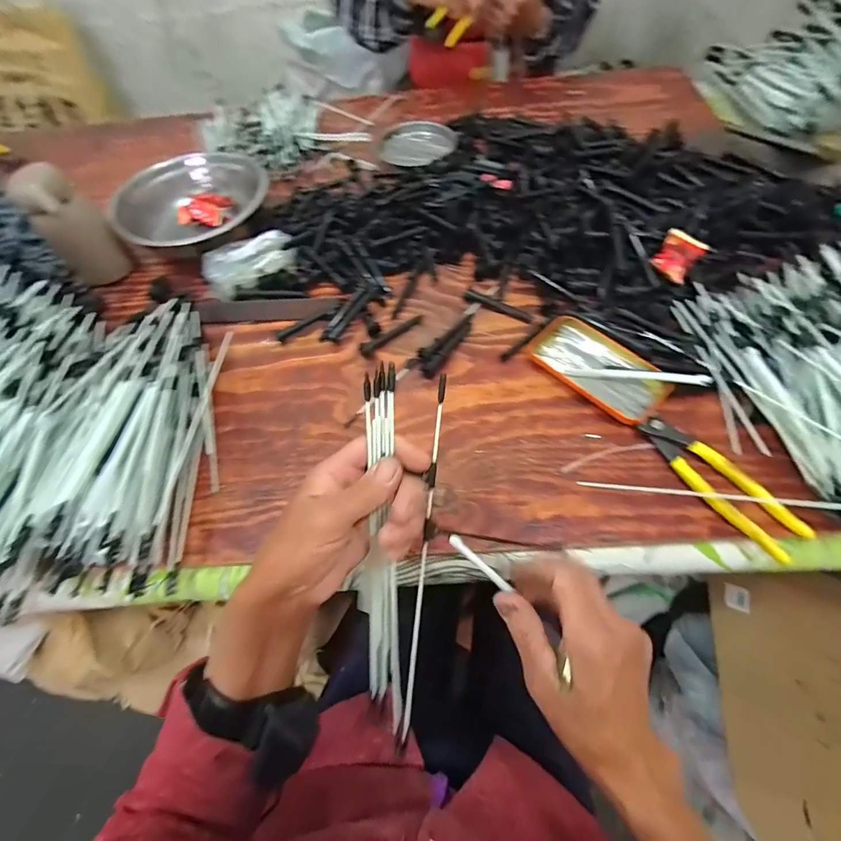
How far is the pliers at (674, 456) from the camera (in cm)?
39.5
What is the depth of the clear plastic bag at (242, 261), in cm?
55.7
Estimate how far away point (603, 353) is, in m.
0.45
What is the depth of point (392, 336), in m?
0.51
